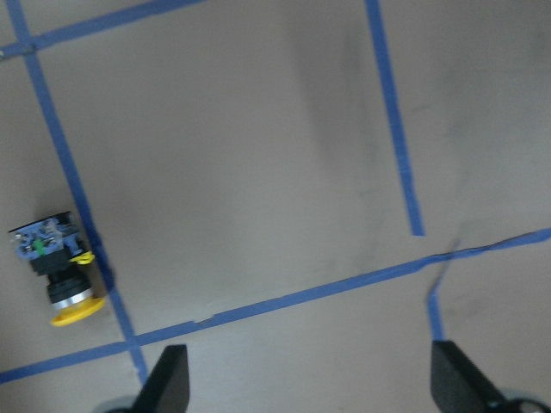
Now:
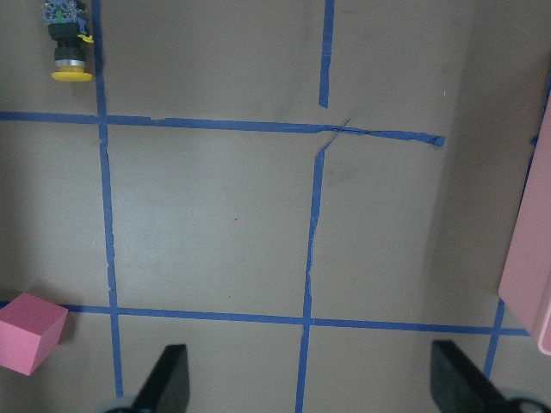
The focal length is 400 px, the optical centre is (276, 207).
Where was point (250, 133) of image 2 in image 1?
[330, 299]
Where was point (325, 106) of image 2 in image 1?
[421, 234]
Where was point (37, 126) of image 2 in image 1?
[51, 377]
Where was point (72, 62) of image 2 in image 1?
[74, 299]
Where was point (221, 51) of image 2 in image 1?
[263, 210]
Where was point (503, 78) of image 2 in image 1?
out of view
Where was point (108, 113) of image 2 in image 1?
[136, 333]
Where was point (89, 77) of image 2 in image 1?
[101, 302]
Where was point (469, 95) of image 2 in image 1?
out of view
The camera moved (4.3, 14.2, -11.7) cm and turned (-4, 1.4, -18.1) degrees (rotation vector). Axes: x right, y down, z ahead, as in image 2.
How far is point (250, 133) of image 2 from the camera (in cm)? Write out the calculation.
Same point in image 1: (330, 299)
Lens distortion: small
Corrected for the turn = (330, 299) rotated by (4, -1.4, 18.1) degrees = (293, 281)
Parallax in y = 281 - 133 = 148 px
Pixels from centre = 281 - 207 = 74 px
Depth = (focal length * move down - pixels from centre * move ahead) / parallax = (400 * 14.2 - 74 * (-11.7)) / 148 = (5680 - (-865.8)) / 148 = 6545.8 / 148 = 44.2 cm
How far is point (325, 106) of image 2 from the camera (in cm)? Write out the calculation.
Same point in image 1: (421, 234)
Lens distortion: small
Corrected for the turn = (421, 234) rotated by (4, -1.4, 18.1) degrees = (398, 248)
Parallax in y = 248 - 106 = 142 px
Pixels from centre = 248 - 207 = 41 px
Depth = (focal length * move down - pixels from centre * move ahead) / parallax = (400 * 14.2 - 41 * (-11.7)) / 142 = (5680 - (-479.7)) / 142 = 6159.7 / 142 = 43.4 cm
